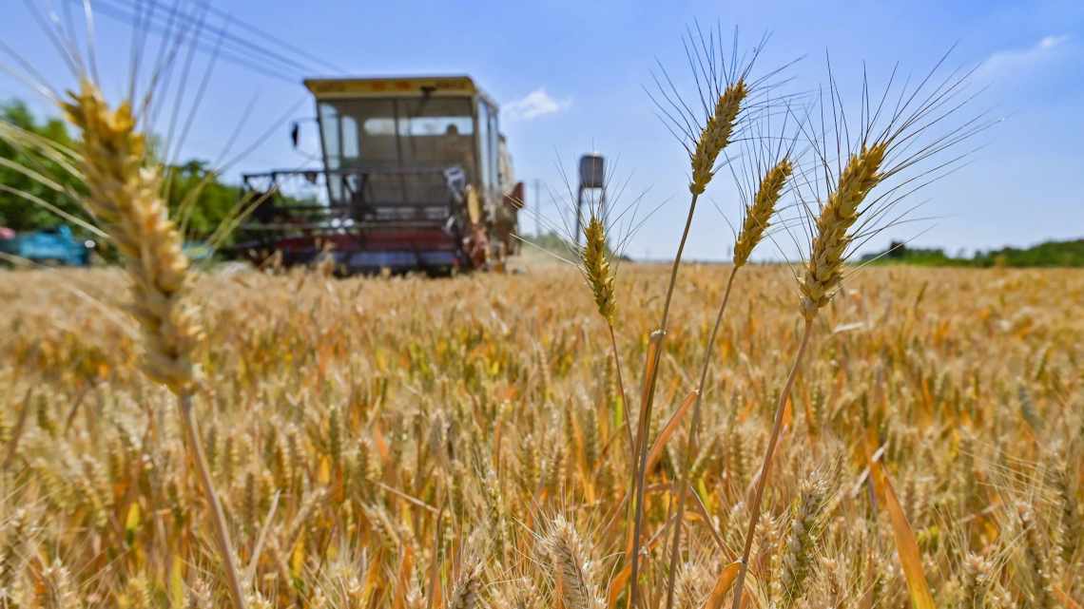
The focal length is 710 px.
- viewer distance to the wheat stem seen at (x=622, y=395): 0.543 m.
